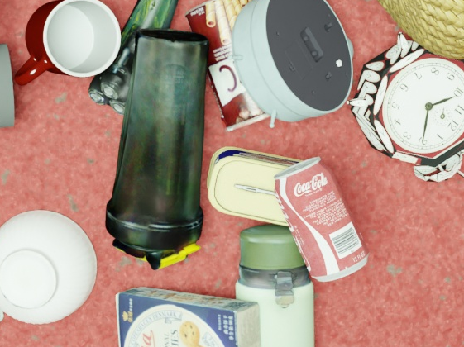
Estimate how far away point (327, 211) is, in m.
0.620
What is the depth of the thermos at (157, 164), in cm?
71.2
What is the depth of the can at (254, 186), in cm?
72.3
